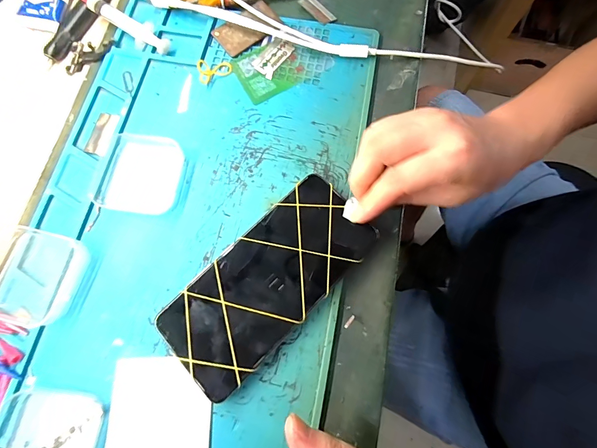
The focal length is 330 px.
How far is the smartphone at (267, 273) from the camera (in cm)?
24.7
